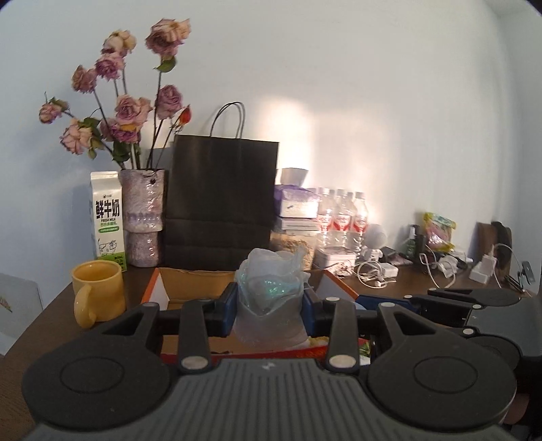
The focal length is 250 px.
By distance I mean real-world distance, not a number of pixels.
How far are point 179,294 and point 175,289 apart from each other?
0.039 feet

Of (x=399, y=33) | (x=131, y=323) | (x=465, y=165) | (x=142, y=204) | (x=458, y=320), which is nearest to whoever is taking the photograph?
(x=131, y=323)

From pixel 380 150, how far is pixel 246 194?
1.627 ft

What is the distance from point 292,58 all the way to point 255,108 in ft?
0.680

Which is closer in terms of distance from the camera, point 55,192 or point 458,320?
point 458,320

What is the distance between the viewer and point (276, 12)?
59.4 centimetres

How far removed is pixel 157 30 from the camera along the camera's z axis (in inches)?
11.54

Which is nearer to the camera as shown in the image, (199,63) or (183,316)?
(183,316)

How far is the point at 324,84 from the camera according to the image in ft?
2.232

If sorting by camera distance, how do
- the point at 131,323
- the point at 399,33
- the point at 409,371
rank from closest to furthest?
the point at 409,371
the point at 131,323
the point at 399,33

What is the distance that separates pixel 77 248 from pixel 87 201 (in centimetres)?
15.8

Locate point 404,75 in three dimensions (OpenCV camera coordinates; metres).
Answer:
(0.507, -0.565, 0.727)

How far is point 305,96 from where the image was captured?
0.677m

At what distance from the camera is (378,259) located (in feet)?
2.631

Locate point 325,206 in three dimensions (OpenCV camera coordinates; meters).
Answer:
(0.166, -0.059, 0.739)

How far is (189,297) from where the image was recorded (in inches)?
17.54

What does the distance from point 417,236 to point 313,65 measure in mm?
685

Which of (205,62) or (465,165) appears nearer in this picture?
(205,62)

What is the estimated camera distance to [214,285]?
45.3cm

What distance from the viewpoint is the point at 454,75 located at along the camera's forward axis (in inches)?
30.54

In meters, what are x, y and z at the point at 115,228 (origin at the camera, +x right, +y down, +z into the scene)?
(-0.351, 0.004, 0.500)

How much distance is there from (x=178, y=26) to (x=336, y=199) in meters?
0.626

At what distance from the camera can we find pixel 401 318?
0.083m
